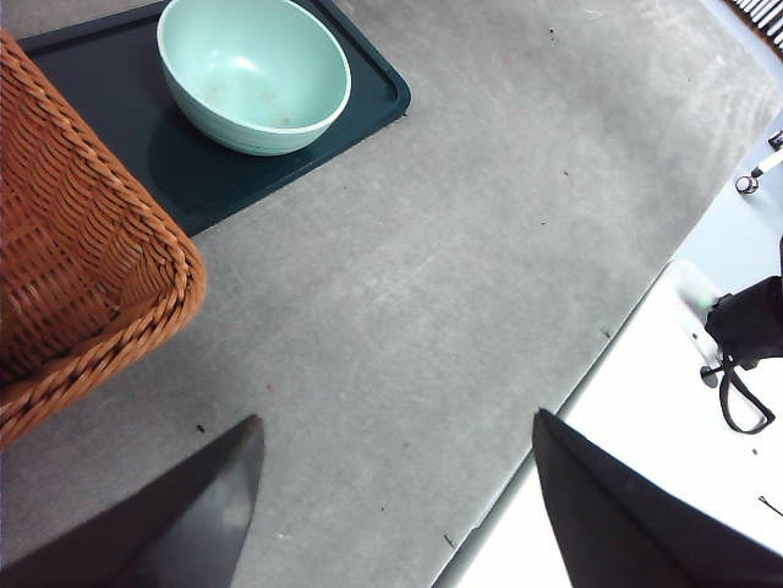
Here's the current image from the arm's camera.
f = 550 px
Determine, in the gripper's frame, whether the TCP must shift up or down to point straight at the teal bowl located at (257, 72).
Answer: Up.
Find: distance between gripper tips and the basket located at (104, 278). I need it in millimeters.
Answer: Approximately 241 millimeters.
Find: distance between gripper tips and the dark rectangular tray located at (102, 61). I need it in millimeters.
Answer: Approximately 368 millimeters.
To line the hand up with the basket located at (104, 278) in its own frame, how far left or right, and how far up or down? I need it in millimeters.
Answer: 160 millimeters left; 26 millimeters down.
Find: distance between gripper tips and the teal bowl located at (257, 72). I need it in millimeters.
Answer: Approximately 364 millimeters.
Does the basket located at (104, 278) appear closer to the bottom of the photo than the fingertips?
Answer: No.
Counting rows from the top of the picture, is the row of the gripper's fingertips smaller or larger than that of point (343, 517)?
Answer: Smaller.
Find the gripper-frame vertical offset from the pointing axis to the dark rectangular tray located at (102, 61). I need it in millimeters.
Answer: 86 millimeters up.
